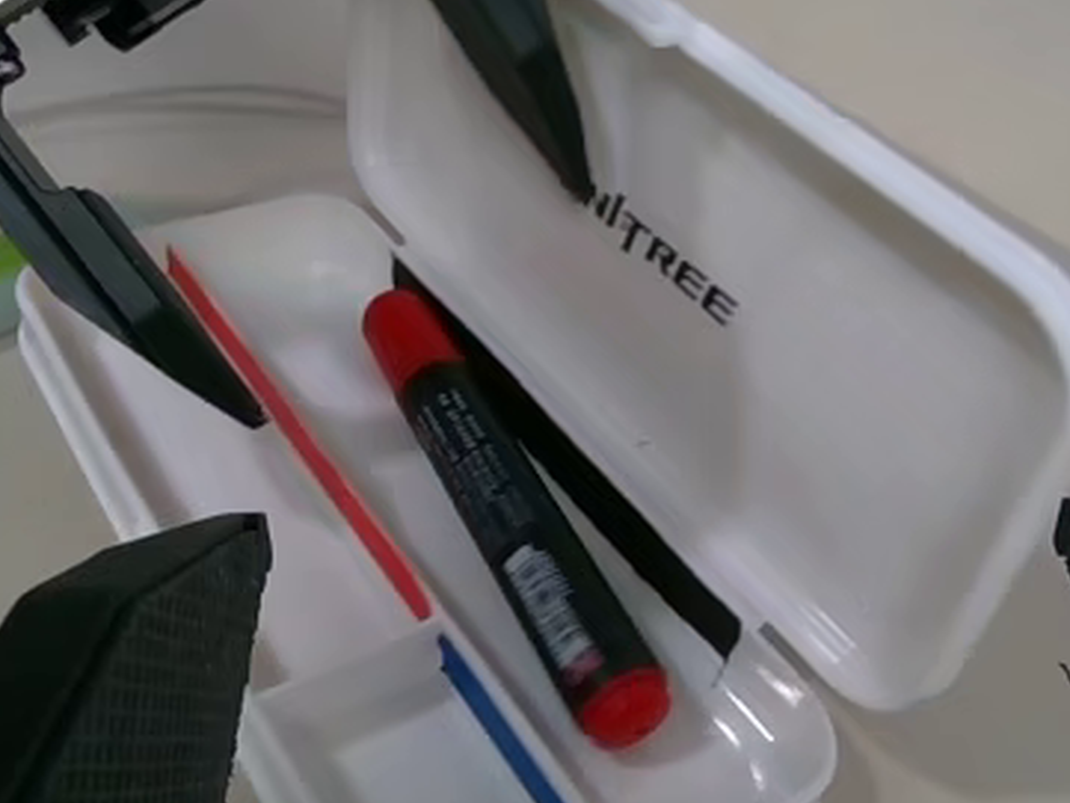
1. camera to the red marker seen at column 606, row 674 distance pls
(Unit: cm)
20.0 cm
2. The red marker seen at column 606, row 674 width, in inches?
0.6 in
